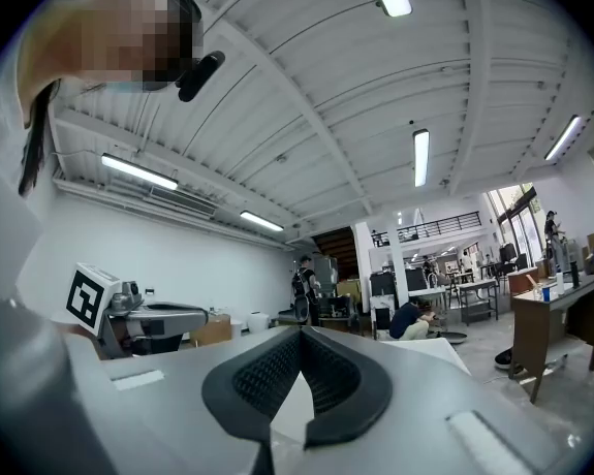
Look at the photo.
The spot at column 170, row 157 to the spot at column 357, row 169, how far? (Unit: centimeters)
275 cm
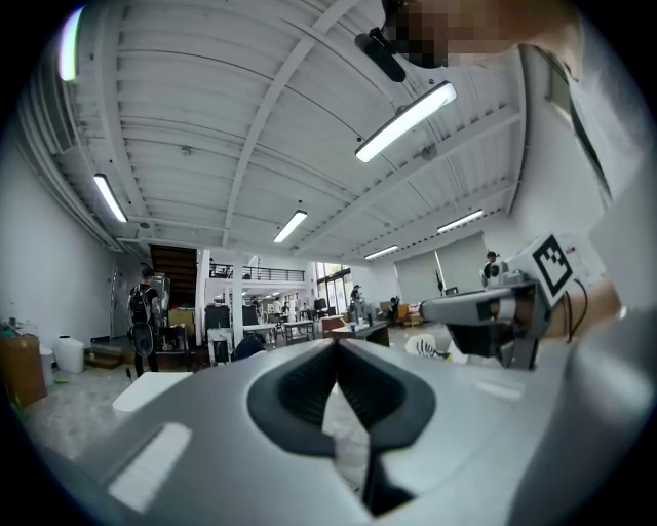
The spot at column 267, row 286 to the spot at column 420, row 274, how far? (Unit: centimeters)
530 cm
